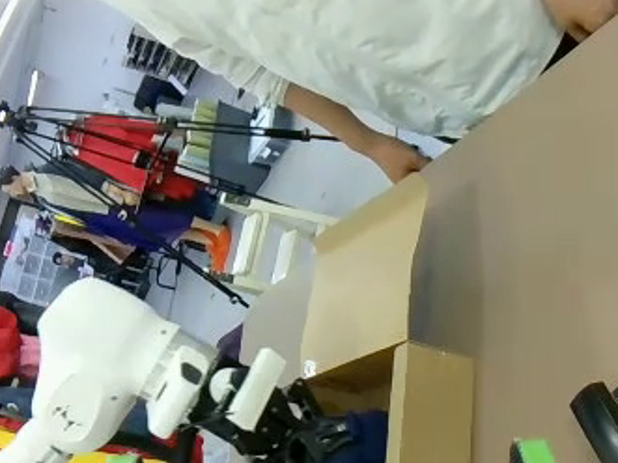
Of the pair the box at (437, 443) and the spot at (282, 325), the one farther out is the spot at (282, 325).
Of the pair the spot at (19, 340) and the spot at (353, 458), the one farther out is the spot at (19, 340).
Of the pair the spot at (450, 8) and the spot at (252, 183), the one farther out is the spot at (252, 183).
